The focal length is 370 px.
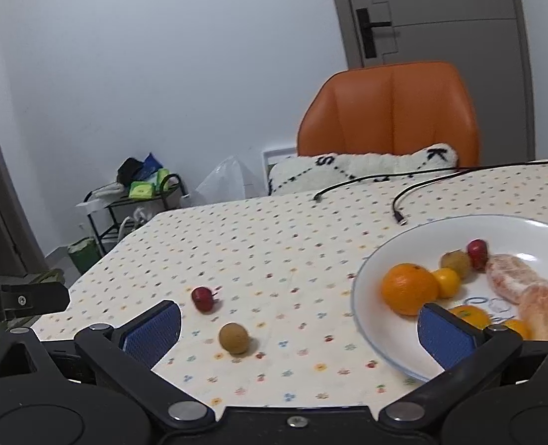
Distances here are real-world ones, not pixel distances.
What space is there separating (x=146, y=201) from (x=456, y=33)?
68.87 inches

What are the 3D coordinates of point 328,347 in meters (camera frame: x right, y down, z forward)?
(0.040, 0.095, 0.268)

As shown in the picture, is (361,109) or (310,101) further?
(310,101)

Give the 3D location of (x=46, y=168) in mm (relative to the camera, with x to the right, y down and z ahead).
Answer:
(-1618, -375, 2264)

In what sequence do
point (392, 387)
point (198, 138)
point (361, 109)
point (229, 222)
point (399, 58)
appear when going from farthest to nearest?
point (198, 138)
point (399, 58)
point (361, 109)
point (229, 222)
point (392, 387)

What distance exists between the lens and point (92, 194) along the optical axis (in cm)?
200.9

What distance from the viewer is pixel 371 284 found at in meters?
0.277

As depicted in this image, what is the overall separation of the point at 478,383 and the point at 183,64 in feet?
6.353

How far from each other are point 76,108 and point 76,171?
430mm

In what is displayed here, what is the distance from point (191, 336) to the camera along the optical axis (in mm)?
320

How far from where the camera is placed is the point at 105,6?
167.1cm

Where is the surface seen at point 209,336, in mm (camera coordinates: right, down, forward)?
(-57, 100, 314)

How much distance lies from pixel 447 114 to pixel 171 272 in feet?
2.169

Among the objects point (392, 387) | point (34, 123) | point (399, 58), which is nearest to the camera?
point (392, 387)

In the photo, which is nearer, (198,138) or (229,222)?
(229,222)

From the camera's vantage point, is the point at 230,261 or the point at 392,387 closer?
the point at 392,387

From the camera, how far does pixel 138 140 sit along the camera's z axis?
78.33 inches

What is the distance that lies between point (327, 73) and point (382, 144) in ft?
2.802

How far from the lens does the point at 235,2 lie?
1539mm

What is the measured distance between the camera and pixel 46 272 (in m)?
2.393

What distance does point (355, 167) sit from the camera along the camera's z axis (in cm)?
83.3

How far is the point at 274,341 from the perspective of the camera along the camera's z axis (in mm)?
290

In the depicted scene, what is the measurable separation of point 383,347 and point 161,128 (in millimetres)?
1933
